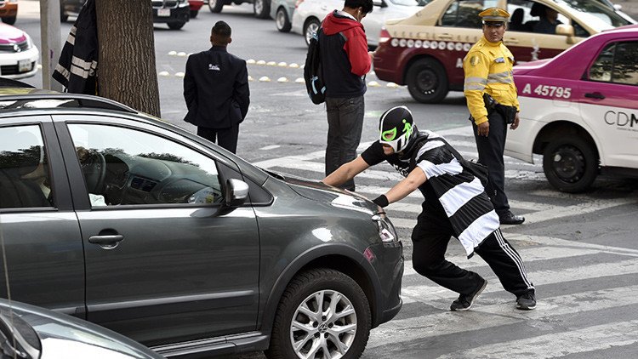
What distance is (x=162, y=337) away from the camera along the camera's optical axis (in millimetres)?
5730

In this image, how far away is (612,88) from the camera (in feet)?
36.2

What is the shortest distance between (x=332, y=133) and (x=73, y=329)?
6645mm

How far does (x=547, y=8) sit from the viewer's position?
52.2ft

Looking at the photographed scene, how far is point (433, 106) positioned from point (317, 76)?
6517mm

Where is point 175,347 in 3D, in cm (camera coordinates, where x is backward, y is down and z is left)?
(-579, 84, 72)

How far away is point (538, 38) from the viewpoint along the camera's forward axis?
1592 centimetres

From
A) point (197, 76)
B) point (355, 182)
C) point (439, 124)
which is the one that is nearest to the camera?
point (197, 76)

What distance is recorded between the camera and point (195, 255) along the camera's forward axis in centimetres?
577

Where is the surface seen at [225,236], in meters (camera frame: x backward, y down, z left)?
(-5.85, 0.29, 0.48)

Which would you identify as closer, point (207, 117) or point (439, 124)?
point (207, 117)

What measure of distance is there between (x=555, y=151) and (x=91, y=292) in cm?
701

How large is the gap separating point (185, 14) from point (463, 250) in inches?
728

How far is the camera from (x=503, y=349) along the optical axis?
23.0 feet

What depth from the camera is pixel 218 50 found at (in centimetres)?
999

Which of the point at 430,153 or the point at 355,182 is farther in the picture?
the point at 355,182

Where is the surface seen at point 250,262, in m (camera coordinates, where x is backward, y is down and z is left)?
(-5.94, 0.43, 0.35)

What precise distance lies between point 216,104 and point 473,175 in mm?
3303

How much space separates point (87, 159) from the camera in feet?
18.5

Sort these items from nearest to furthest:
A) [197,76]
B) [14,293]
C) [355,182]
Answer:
[14,293] < [197,76] < [355,182]

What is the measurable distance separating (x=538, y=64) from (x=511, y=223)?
217cm

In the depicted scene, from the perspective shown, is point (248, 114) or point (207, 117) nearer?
point (207, 117)

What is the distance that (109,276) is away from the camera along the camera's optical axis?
5516 mm
